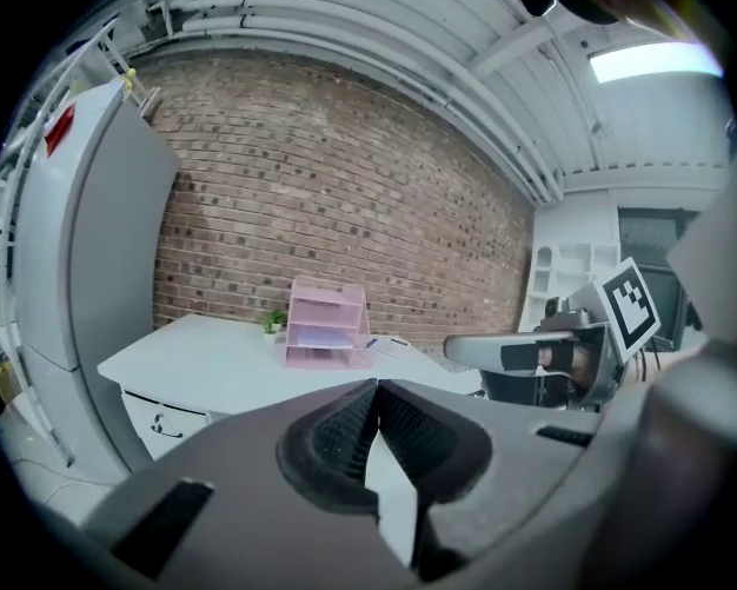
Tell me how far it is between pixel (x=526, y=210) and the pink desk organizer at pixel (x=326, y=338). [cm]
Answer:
roughly 278.8cm
